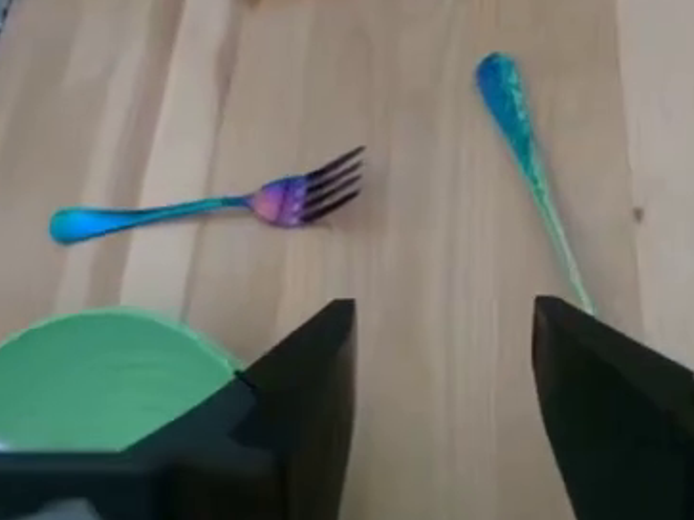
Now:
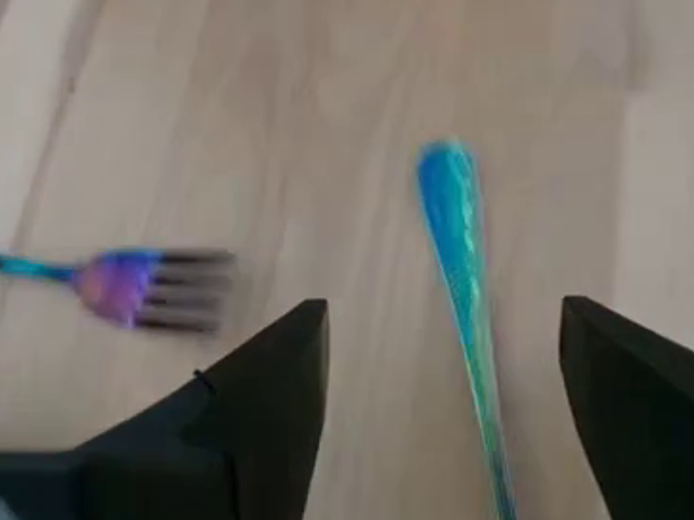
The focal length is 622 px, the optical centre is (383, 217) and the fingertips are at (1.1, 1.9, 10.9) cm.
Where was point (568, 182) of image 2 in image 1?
[585, 61]
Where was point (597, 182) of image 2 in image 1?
[604, 56]
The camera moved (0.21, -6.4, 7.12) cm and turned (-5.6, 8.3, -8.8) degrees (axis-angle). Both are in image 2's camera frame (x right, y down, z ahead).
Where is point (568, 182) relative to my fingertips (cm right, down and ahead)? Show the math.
Same point in image 1: (585, 61)
Lens distortion: small
With the camera's turn undone = (585, 61) rotated by (5.6, -8.3, 8.8) degrees = (519, 28)
Shift in y = 28 - 182 = -154 px
Pixels from centre = 28 - 217 = -189 px
Depth = (focal length × move down - pixels from centre × move ahead) / shift = (622 × (-6.4) - (-189) × 7.12) / (-154) = (-3980.8 - (-1345.68)) / (-154) = -2635.12 / (-154) = 17.1 cm
Right of the camera = (x - centre x) × depth / focal length = (568 - 383) × 17.1 / 622 = 5.1 cm
Down from the camera = (y - centre y) × depth / focal length = (182 - 217) × 17.1 / 622 = -1.0 cm
Offset = (right, down, depth) - fingertips = (5.1, -1.0, 17.1) - (1.1, 1.9, 10.9) = (4.0, -2.9, 6.2) cm
Would closing now pinch that exact spot? no
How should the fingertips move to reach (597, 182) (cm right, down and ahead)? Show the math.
Same point in image 1: (604, 56)
Lens distortion: small
With the camera's turn undone = (604, 56) rotated by (5.6, -8.3, 8.8) degrees = (538, 27)
Shift in y = 27 - 182 = -155 px
Pixels from centre = 27 - 217 = -190 px
Depth = (focal length × move down - pixels from centre × move ahead) / shift = (622 × (-6.4) - (-190) × 7.12) / (-155) = (-3980.8 - (-1352.8)) / (-155) = -2628 / (-155) = 17.0 cm
Right of the camera = (x - centre x) × depth / focal length = (597 - 383) × 17.0 / 622 = 5.8 cm
Down from the camera = (y - centre y) × depth / focal length = (182 - 217) × 17.0 / 622 = -1.0 cm
Offset = (right, down, depth) - fingertips = (5.8, -1.0, 17.0) - (1.1, 1.9, 10.9) = (4.7, -2.9, 6.1) cm
Would closing now pinch that exact spot? no
